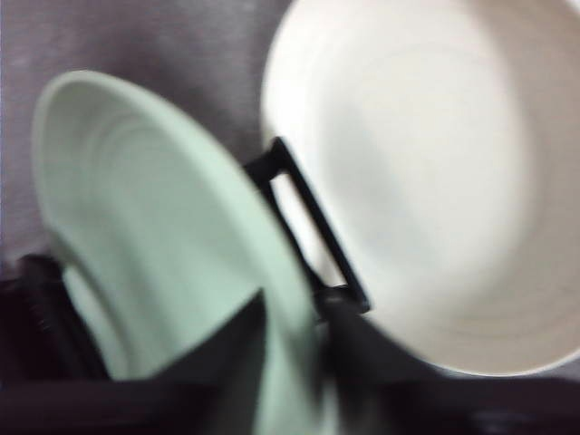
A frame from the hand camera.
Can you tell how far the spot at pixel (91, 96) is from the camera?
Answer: 16.9 centimeters
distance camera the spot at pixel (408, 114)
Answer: 20.8 centimeters
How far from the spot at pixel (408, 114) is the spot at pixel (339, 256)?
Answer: 8.3 centimeters
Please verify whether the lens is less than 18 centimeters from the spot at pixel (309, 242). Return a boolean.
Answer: false
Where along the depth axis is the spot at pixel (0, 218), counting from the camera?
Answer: 27.4 centimeters
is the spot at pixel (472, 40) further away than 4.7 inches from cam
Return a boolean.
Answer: true
